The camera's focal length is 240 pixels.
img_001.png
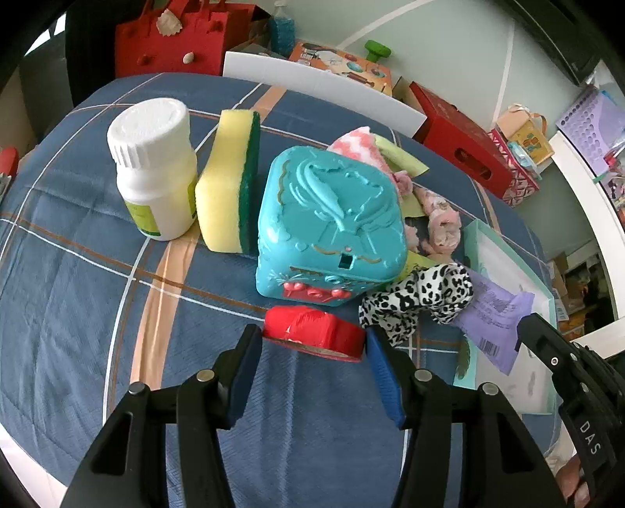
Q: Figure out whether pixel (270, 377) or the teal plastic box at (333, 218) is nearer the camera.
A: the teal plastic box at (333, 218)
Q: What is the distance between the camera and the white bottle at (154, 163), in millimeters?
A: 100mm
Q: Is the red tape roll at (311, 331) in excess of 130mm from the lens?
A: no
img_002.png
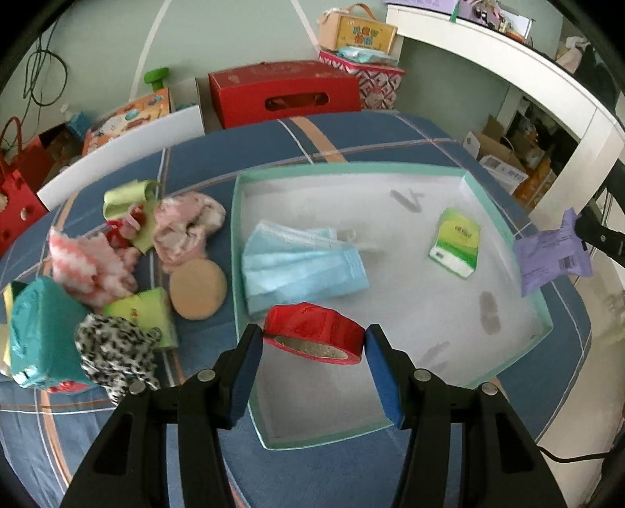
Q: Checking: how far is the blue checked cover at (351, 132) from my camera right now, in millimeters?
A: 335mm
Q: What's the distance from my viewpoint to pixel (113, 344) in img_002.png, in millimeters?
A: 92mm
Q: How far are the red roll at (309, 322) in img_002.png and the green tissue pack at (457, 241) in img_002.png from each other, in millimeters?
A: 172mm
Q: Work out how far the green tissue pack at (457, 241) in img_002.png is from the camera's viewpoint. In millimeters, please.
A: 195mm
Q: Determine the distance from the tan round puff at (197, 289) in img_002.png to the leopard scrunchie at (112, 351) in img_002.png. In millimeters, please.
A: 88mm
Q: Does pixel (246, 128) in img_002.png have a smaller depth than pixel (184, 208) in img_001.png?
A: no
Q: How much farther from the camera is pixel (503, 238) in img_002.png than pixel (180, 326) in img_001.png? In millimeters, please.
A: 74mm
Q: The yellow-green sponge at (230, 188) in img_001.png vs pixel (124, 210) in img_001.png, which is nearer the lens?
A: the yellow-green sponge at (230, 188) in img_001.png
